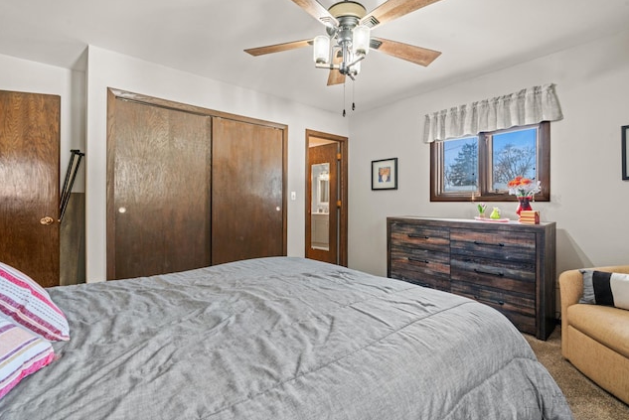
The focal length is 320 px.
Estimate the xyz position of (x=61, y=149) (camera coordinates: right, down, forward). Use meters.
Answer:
(-2.48, -0.59, 3.10)

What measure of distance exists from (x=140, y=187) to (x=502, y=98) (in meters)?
3.70

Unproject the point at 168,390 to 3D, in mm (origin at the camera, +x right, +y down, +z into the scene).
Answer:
(-324, 400, 700)

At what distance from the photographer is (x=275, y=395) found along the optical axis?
0.70 m

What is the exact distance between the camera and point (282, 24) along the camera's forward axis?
2.38 meters

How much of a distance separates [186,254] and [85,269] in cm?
87

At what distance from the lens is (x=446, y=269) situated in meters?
3.12

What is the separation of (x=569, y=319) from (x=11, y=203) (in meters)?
4.43

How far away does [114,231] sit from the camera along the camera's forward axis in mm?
2905

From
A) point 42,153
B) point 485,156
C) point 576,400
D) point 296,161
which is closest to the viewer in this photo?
point 576,400

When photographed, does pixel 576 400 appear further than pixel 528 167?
No

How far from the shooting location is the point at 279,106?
4094 millimetres

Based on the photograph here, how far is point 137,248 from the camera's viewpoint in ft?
10.1

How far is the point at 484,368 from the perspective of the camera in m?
1.03

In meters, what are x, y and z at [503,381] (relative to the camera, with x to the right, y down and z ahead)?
(0.63, 0.57, 1.05)

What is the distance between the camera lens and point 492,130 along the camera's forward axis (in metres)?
3.30

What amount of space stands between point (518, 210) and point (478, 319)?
214 cm

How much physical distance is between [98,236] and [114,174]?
22.9 inches

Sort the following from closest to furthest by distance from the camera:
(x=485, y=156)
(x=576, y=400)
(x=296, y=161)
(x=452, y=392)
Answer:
(x=452, y=392) < (x=576, y=400) < (x=485, y=156) < (x=296, y=161)

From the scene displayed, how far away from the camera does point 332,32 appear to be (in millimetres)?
2095

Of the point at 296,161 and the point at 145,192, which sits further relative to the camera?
the point at 296,161

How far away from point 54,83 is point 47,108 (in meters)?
0.44

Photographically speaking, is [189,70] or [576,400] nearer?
[576,400]
